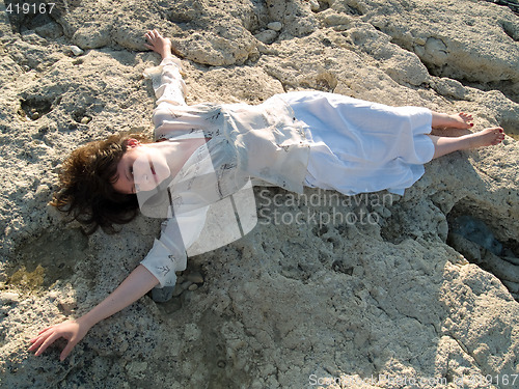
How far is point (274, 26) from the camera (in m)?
3.06
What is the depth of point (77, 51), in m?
2.61
